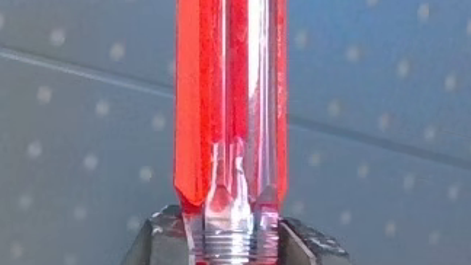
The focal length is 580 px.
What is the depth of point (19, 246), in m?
0.252
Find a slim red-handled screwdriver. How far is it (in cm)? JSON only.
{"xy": [228, 70], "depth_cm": 11.3}
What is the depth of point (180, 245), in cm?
10.7
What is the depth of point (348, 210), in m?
0.259
